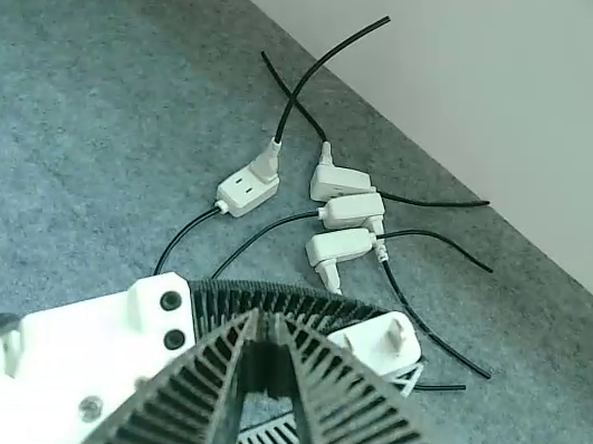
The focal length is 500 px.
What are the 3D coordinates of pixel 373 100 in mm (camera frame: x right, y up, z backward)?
(80, 126, -522)

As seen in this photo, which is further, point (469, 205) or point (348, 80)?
point (348, 80)

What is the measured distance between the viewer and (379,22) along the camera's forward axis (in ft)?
1.14

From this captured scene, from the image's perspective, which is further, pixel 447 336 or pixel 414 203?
pixel 414 203

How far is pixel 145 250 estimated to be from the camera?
0.39 m

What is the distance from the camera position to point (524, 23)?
383 millimetres

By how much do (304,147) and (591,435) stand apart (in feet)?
1.12

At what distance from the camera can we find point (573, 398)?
411 millimetres

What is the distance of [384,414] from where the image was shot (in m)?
0.09

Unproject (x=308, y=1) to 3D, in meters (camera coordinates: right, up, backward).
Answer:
(0.013, 0.223, -0.511)

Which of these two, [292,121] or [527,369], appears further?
[292,121]

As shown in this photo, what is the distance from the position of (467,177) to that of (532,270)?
0.11 meters

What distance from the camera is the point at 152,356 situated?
125mm

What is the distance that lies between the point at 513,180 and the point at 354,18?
21.5 centimetres

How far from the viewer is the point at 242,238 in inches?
16.25

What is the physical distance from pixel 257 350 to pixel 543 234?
1.421 ft

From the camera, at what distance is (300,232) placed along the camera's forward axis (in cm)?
42.9

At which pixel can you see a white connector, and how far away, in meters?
[378, 348], 0.136 meters
